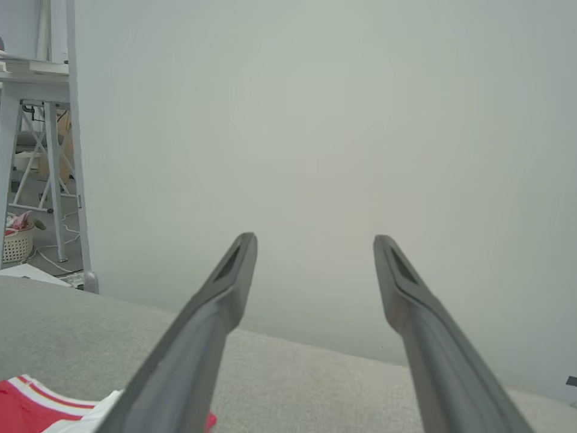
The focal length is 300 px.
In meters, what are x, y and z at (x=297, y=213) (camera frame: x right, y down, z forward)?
(0.019, -0.005, 0.600)

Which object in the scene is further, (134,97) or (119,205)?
(119,205)

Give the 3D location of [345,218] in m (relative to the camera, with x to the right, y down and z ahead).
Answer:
(0.112, 0.003, 0.571)

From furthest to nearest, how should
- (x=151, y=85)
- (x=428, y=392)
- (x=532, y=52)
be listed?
(x=151, y=85)
(x=532, y=52)
(x=428, y=392)

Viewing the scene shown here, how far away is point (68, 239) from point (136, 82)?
139.7 centimetres

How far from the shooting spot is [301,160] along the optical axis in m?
0.573

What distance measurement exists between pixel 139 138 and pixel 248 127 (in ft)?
0.898

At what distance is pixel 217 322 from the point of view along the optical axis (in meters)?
0.077

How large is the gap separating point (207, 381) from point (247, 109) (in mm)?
575

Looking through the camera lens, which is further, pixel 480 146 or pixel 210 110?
pixel 210 110

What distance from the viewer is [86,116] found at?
71.9cm

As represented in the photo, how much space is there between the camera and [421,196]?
0.517 metres

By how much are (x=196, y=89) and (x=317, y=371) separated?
563 mm

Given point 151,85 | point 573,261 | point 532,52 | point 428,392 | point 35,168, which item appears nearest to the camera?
point 428,392

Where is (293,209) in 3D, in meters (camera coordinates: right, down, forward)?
(0.011, -0.014, 0.601)

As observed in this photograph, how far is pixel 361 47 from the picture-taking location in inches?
19.49

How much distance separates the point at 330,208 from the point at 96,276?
0.687 metres

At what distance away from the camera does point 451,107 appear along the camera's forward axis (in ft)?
1.548

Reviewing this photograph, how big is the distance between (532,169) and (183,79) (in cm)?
66.7

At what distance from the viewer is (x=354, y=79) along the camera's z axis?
510mm

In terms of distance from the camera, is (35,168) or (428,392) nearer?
(428,392)

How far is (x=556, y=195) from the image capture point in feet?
1.479

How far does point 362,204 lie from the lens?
0.554 metres
